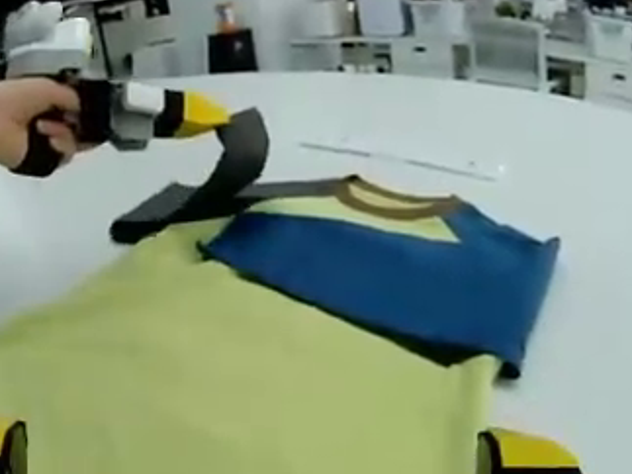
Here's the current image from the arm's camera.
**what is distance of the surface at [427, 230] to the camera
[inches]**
14.6 in from the camera.

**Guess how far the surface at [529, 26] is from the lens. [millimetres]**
I'd estimate 1774 mm.

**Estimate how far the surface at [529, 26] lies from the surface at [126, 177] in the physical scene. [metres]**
Estimated: 2.122 m.

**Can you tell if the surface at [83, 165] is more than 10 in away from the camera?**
yes

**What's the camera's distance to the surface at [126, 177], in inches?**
Somewhere near 22.8 in.

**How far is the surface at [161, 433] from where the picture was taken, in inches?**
Roughly 8.0 in from the viewpoint.

